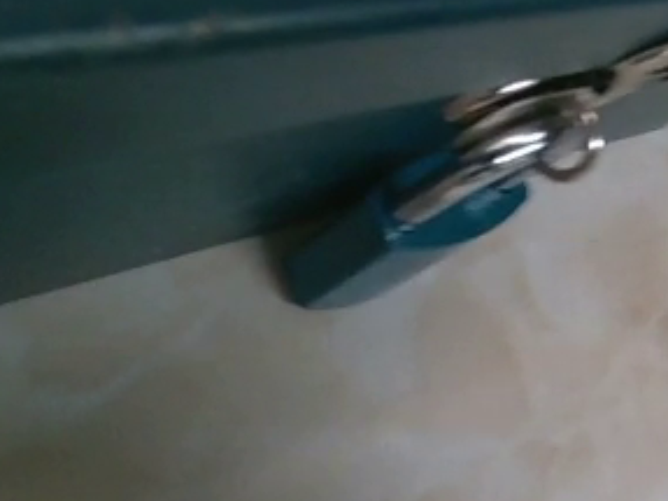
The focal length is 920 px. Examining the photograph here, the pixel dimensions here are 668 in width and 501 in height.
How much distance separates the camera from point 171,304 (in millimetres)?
117

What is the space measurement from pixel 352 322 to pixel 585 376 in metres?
0.045

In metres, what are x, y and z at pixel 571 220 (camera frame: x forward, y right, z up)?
(0.156, 0.041, 0.005)

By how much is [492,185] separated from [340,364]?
3.6cm

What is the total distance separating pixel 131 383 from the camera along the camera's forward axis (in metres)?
0.112

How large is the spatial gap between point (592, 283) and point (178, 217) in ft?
0.277

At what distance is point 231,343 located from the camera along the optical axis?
12.0cm

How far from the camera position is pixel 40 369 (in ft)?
0.354

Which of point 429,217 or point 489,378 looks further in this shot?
point 489,378

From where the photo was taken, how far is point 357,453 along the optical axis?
0.125 meters

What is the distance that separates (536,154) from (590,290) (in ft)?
0.218

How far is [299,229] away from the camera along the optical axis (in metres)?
0.129

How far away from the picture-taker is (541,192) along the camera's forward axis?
15.4cm

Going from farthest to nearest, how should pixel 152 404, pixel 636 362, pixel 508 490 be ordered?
1. pixel 636 362
2. pixel 508 490
3. pixel 152 404

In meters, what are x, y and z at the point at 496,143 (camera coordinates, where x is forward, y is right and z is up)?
(0.093, 0.016, 0.011)

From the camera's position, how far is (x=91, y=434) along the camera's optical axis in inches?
4.27

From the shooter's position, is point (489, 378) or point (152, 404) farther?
point (489, 378)
